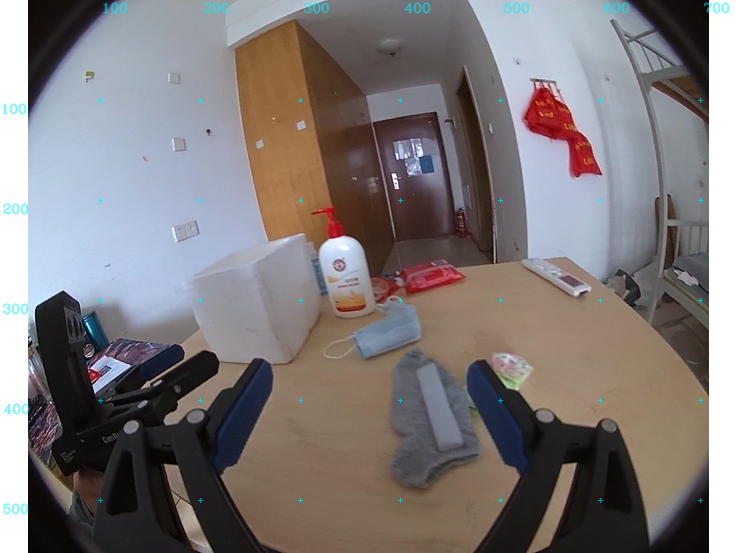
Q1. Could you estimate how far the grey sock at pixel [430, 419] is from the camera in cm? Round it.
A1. 22 centimeters

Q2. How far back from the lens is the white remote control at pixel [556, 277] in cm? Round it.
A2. 40 centimeters

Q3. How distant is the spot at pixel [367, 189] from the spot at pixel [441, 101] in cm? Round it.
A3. 221 centimeters

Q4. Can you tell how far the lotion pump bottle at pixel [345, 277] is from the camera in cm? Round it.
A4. 44 centimeters

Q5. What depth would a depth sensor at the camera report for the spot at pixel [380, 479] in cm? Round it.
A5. 18 centimeters

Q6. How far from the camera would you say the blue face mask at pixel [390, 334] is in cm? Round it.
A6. 36 centimeters

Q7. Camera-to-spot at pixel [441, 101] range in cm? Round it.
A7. 320 centimeters

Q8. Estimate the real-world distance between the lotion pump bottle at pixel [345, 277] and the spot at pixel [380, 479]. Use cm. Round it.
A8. 32 centimeters

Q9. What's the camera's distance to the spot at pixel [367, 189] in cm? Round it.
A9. 279 centimeters

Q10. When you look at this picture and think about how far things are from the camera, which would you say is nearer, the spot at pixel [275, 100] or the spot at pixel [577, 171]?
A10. The spot at pixel [577, 171]

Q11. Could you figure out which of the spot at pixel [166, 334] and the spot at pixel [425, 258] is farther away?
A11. The spot at pixel [425, 258]

